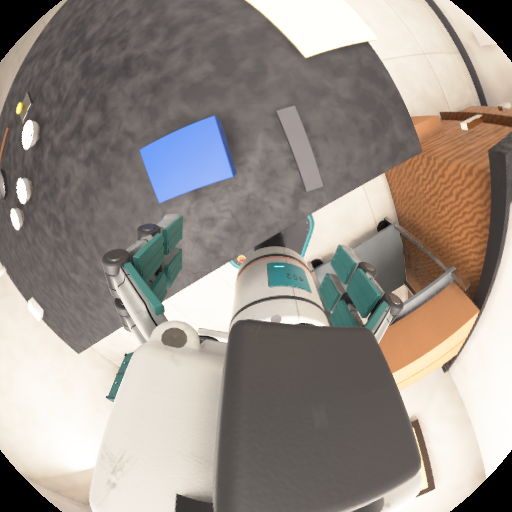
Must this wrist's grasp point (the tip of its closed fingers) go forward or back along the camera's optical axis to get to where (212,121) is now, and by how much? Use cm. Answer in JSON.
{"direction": "forward", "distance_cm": 12.0}

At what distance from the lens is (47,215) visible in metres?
0.393

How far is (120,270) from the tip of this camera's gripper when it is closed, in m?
0.101

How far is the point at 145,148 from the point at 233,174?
0.183 m

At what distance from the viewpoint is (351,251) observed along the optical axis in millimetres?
135

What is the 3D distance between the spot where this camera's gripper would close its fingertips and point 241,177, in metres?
0.283

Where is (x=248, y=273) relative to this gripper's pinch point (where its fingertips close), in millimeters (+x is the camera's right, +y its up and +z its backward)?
(-25, -55, -458)

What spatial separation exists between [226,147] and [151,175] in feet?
0.505

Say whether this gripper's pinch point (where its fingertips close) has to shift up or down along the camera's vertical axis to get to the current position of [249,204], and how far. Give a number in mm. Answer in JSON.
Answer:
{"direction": "up", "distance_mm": 112}

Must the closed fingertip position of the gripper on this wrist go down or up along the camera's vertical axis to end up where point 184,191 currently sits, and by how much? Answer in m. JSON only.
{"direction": "up", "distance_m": 0.122}

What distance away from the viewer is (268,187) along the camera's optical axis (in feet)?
1.276

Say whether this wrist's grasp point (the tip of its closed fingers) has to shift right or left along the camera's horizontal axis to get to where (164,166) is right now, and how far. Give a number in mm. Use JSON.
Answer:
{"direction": "left", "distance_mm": 172}

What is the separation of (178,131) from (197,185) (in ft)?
0.361

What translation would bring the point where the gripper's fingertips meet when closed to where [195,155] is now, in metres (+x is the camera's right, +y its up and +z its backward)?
(-0.109, 0.179, -0.150)

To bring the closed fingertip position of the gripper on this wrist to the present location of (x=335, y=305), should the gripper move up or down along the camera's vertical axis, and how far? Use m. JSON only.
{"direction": "down", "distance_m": 0.039}

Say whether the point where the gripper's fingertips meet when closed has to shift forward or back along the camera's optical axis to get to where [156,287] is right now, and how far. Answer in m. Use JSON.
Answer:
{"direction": "back", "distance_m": 0.045}

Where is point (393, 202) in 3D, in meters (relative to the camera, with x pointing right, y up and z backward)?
(0.997, 0.388, -1.120)

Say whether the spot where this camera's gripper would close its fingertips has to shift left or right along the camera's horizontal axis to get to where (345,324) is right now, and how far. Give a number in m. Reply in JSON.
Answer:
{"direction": "right", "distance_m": 0.059}

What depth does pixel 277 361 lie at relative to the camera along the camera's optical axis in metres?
0.026

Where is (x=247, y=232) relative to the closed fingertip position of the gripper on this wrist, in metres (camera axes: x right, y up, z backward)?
(-0.021, 0.054, -0.292)
